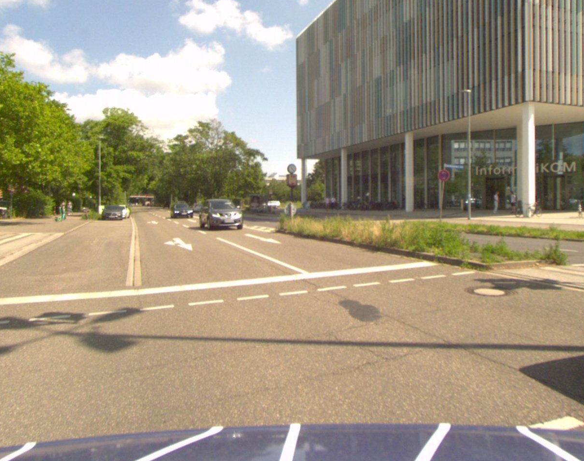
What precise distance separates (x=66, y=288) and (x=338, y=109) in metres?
52.7

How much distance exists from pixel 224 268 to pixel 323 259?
2.71m

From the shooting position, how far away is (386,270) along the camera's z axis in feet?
33.3

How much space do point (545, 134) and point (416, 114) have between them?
1482cm

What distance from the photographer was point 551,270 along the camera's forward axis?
422 cm

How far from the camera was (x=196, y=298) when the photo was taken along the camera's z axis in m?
7.83

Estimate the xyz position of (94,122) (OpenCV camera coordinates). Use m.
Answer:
(-28.54, -15.75, 63.55)

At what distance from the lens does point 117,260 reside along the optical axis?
12.9 metres

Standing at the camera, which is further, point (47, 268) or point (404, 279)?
point (47, 268)

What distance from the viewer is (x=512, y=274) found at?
29.3 feet

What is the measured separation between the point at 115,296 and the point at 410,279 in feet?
18.7

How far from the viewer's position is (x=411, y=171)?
44.2m

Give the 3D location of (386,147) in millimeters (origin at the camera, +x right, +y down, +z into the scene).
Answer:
(12436, -10863, 57007)

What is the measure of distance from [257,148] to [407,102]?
1473 inches

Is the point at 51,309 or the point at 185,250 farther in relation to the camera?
the point at 185,250

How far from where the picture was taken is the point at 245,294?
801 cm

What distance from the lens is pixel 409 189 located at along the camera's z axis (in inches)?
1744

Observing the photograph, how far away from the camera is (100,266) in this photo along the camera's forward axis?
11.9 m

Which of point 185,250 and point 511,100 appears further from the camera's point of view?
point 511,100

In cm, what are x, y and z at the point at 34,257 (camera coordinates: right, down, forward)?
(-773, 79, 1343)

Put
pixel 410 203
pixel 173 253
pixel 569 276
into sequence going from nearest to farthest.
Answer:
pixel 569 276 → pixel 173 253 → pixel 410 203

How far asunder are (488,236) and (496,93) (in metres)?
17.9

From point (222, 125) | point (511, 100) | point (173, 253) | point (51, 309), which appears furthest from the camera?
point (222, 125)
